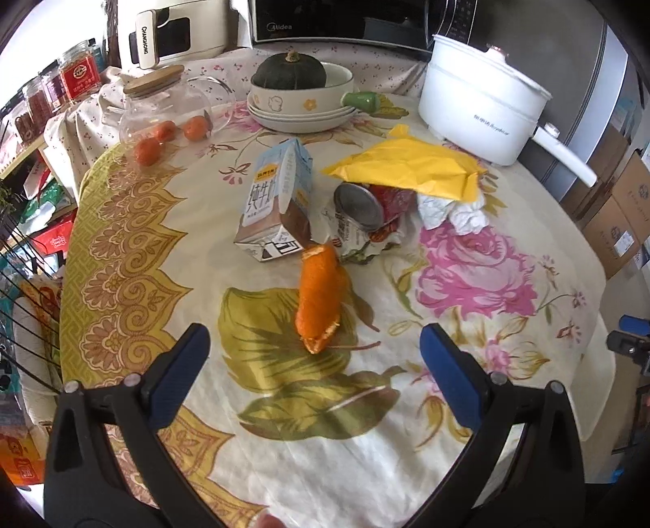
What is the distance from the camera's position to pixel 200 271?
199 millimetres

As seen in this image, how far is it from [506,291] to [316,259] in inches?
7.77

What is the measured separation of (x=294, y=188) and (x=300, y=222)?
0.100 feet

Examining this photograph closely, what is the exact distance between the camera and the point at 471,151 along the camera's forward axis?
318 millimetres

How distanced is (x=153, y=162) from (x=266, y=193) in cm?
22.0

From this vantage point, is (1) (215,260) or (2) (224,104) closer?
(1) (215,260)

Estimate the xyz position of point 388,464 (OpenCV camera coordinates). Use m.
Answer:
(0.051, 0.143, 0.121)

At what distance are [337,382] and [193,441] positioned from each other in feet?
0.374

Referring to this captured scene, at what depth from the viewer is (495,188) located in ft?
0.958

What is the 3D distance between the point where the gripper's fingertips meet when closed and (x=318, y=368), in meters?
0.053

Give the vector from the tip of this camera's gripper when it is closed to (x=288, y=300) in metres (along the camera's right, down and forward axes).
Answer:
(-0.020, 0.000, 0.060)

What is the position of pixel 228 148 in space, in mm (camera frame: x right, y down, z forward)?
(-115, -144, 301)

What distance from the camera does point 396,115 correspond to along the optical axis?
386 millimetres

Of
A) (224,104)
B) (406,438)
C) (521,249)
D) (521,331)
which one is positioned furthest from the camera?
(224,104)

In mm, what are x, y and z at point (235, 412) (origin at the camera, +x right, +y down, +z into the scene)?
(-54, 107, 140)

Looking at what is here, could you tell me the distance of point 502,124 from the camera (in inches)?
10.00

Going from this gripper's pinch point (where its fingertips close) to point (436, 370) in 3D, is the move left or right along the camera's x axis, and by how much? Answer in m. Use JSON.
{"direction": "right", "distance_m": 0.051}

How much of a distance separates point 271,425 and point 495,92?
452 millimetres

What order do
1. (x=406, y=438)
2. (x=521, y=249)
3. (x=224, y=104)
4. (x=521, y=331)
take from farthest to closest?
(x=224, y=104), (x=521, y=249), (x=521, y=331), (x=406, y=438)

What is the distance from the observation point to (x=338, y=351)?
0.170m

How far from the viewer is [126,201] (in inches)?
9.58

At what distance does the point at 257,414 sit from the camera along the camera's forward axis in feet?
0.462

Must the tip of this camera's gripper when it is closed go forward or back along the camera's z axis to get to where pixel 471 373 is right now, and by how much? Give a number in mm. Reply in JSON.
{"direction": "back", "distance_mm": 64}

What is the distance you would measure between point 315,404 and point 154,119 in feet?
1.144

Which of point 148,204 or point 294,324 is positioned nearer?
point 294,324

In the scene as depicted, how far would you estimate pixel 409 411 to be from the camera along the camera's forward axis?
0.144 m
